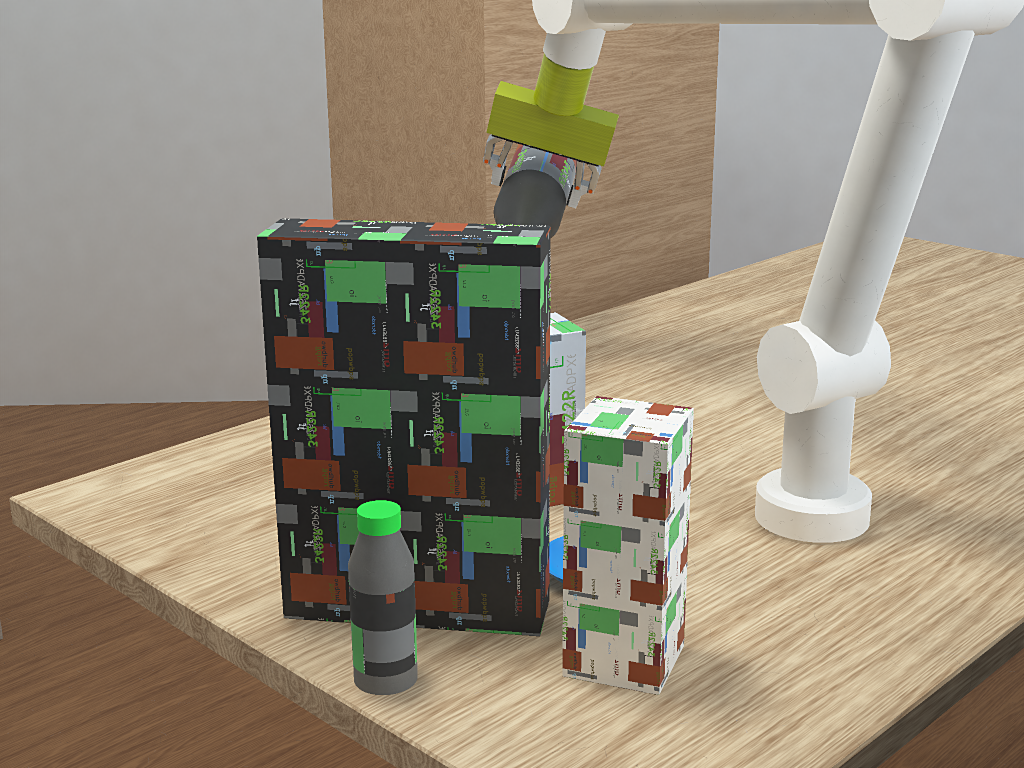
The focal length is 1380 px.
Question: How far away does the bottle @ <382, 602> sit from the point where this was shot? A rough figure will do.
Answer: Around 0.95 m.

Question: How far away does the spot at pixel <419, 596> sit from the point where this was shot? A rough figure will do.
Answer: Around 1.05 m.

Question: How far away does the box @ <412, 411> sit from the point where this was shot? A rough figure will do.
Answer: Around 1.00 m.

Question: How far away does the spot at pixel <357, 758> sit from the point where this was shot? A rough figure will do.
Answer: Around 2.36 m.

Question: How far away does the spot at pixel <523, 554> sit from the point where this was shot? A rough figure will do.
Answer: Around 1.03 m.

